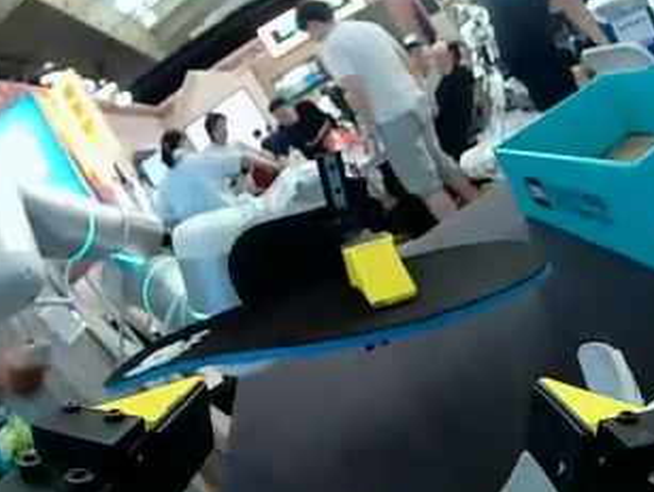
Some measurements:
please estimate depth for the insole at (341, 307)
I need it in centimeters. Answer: around 20.9 centimeters
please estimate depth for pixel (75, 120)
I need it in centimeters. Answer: around 451.4 centimeters
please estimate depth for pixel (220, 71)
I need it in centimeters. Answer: around 673.5 centimeters
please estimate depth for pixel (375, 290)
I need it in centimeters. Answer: around 20.0 centimeters
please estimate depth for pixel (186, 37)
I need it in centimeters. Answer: around 640.6 centimeters
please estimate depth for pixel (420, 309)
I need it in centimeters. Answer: around 17.7 centimeters
